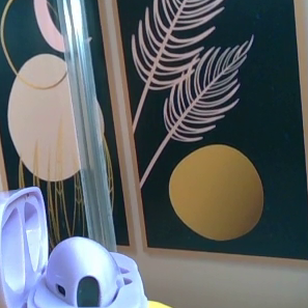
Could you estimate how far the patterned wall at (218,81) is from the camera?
75.2 centimeters
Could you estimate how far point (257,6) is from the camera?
70.5 centimeters
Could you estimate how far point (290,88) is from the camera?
70.3 centimeters
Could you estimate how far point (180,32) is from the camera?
76.7 centimeters
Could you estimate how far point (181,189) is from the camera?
81.4 centimeters
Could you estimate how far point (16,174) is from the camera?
70.3 centimeters
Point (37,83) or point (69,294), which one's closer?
point (69,294)
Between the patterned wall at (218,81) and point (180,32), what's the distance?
11.2 centimeters
